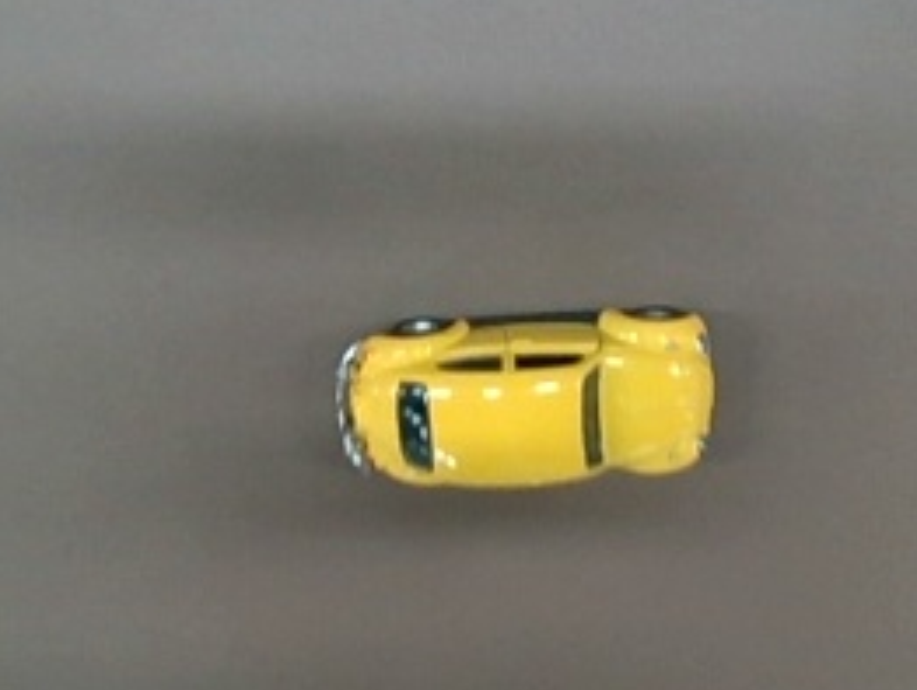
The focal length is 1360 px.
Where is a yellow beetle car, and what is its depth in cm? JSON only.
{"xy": [502, 397], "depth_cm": 37.6}
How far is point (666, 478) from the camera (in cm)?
42.2
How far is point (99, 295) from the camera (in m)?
0.399
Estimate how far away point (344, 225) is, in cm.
39.4
